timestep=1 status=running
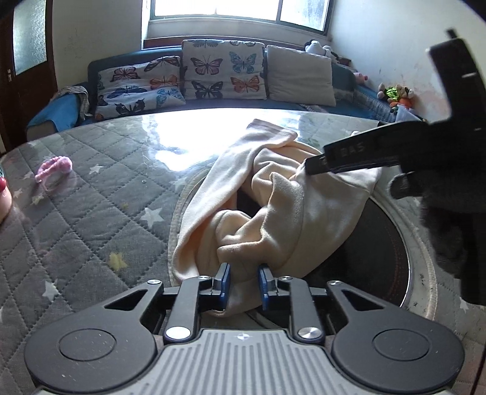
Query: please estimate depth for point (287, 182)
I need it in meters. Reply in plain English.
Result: Around 0.183 m.
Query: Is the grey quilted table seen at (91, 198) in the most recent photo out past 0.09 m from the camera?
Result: Yes.
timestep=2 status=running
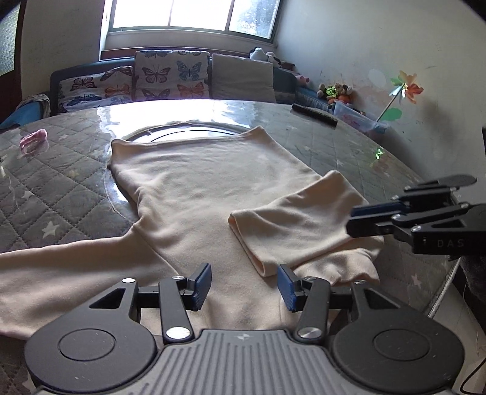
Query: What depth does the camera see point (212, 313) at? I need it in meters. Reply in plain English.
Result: Depth: 0.151 m.
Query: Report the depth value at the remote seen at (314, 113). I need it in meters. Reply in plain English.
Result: It's roughly 0.677 m from the lens.
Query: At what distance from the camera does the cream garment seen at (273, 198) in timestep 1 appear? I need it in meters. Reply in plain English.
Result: Its depth is about 0.173 m.
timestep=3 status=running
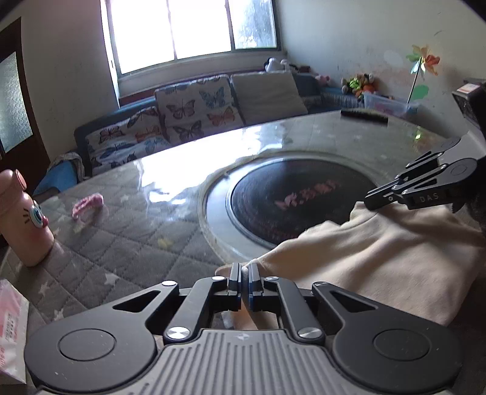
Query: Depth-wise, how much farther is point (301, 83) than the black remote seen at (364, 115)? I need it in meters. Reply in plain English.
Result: It's 1.310 m deeper.
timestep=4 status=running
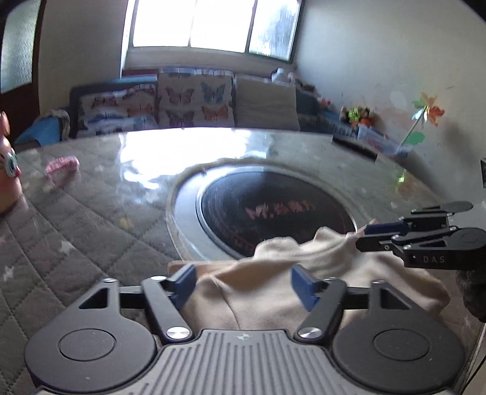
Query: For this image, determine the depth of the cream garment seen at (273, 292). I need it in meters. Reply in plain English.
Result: The depth is 0.180 m.
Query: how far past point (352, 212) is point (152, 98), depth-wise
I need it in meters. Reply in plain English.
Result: It's 1.105 m deeper.
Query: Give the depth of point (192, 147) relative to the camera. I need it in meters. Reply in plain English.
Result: Roughly 0.444 m from the viewpoint.
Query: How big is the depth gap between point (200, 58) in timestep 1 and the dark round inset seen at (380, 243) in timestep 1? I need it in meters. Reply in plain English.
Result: 1.064 m more distance.
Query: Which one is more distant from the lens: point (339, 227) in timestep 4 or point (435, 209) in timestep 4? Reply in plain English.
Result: Point (339, 227) in timestep 4 is farther.
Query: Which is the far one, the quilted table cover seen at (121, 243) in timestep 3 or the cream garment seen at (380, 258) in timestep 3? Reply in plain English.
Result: That's the quilted table cover.
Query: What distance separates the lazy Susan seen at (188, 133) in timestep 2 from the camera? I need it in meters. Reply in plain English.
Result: Estimated at 0.394 m.
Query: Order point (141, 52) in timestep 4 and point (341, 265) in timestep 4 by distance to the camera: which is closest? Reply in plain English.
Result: Point (341, 265) in timestep 4 is nearer.
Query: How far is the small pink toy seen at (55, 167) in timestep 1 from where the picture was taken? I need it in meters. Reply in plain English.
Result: Maybe 0.230 m.
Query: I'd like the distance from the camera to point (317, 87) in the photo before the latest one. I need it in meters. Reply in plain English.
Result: Around 1.983 m.
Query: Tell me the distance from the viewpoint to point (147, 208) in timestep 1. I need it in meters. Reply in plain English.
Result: Depth: 0.227 m.
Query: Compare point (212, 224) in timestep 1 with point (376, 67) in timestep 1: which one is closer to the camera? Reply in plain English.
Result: Closer: point (212, 224) in timestep 1
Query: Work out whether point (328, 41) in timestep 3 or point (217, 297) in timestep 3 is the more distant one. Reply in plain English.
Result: Probably point (328, 41) in timestep 3.
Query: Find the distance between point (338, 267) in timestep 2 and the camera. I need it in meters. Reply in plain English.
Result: Approximately 0.200 m.
